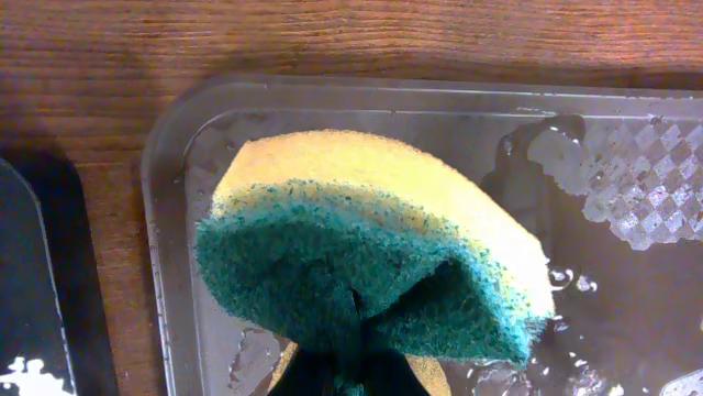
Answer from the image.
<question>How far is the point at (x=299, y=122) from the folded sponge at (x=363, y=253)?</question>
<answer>12.1cm</answer>
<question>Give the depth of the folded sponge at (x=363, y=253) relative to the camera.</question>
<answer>7.1cm</answer>
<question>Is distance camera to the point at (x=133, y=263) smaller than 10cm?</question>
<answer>no</answer>
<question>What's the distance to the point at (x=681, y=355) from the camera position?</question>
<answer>25.9cm</answer>
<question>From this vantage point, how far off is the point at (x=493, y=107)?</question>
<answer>19.2cm</answer>
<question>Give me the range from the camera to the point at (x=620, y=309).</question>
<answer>24.0cm</answer>
